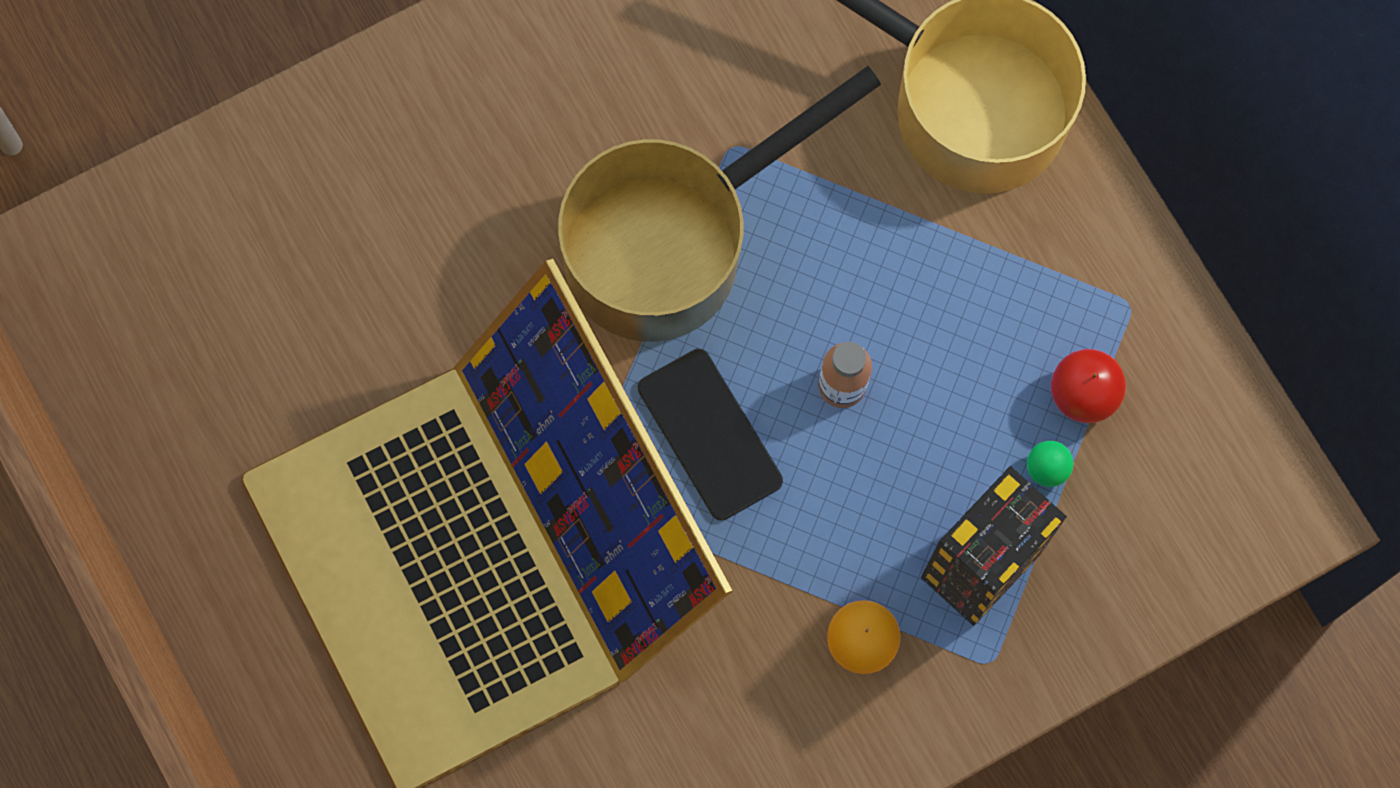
the bottle at x=845, y=375 z distance from camera ... 8 ft
distance from camera to the spot at pixel x=361, y=361 ... 9 ft
the pot at x=669, y=225 observed depth ... 9 ft
